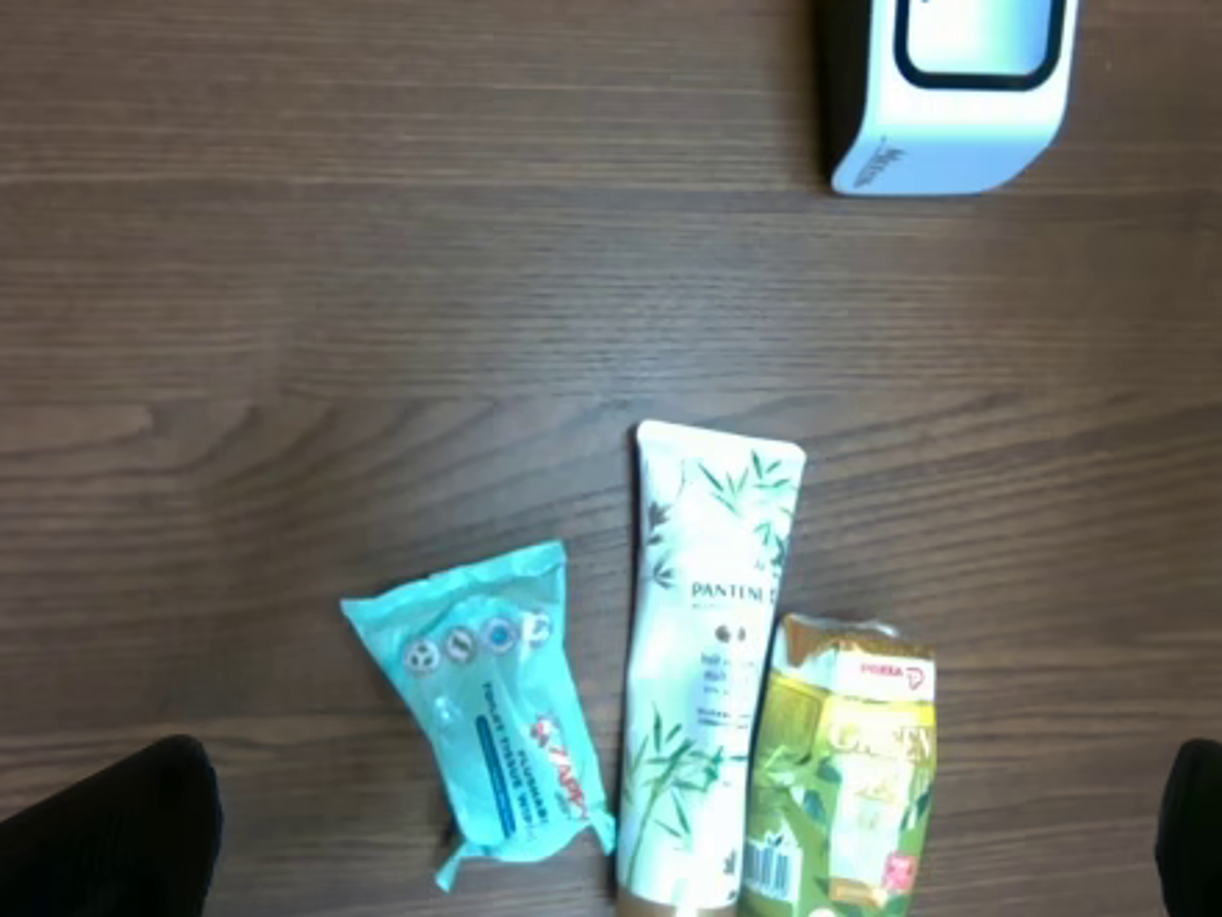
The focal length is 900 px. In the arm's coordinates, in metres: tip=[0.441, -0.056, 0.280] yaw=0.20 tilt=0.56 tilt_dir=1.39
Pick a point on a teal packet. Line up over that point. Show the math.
Teal packet: at (464, 633)
Spot straight below the gripper: (518, 594)
Offset right in the picture: about -0.020 m
Offset up in the picture: about -0.014 m
Picture right, in the arm's axes = (cos(yaw), sin(yaw)) = (cos(0.20), sin(0.20)) = (0.980, 0.199)
Picture up, in the arm's axes = (-sin(yaw), cos(yaw)) = (-0.199, 0.980)
Move = offset right * picture right + offset up * picture up = -0.020 * (0.980, 0.199) + (-0.014) * (-0.199, 0.980) = (-0.017, -0.018) m
New position = tip + move = (0.441, -0.056) + (-0.017, -0.018) = (0.424, -0.074) m
Length of the move = sqrt((-0.017)^2 + (-0.018)^2) = 0.025 m
Already lined up (within 0.02 m)? 0.025 >= 0.02, so no
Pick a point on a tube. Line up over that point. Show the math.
Tube: at (716, 477)
Spot straight below the gripper: (518, 594)
Offset right in the picture: about 0.080 m
Offset up in the picture: about 0.048 m
Picture right, in the arm's axes = (cos(yaw), sin(yaw)) = (cos(0.20), sin(0.20)) = (0.980, 0.199)
Picture up, in the arm's axes = (-sin(yaw), cos(yaw)) = (-0.199, 0.980)
Move = offset right * picture right + offset up * picture up = 0.080 * (0.980, 0.199) + 0.048 * (-0.199, 0.980) = (0.069, 0.063) m
New position = tip + move = (0.441, -0.056) + (0.069, 0.063) = (0.510, 0.007) m
Length of the move = sqrt(0.069^2 + 0.063^2) = 0.093 m
Already lined up (within 0.02 m)? 0.093 >= 0.02, so no
